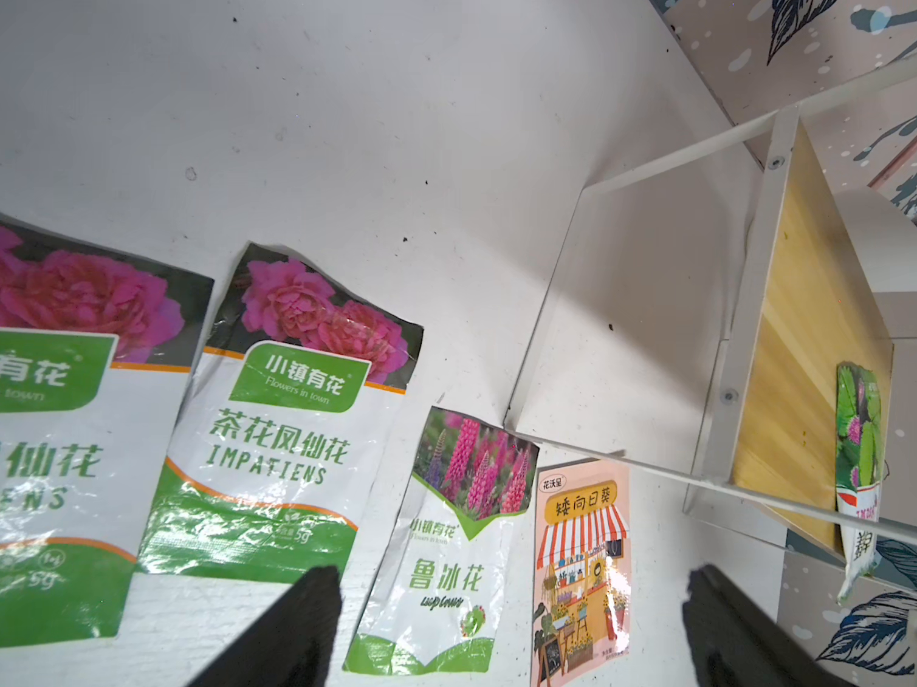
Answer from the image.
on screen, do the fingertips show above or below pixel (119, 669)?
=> The fingertips appear above pixel (119, 669) in the image.
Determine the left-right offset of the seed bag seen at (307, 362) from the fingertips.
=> Looks like 10.8 cm to the left.
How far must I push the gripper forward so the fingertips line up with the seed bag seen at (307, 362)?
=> Roughly 12.7 cm.
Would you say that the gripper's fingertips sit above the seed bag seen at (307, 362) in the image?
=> No.
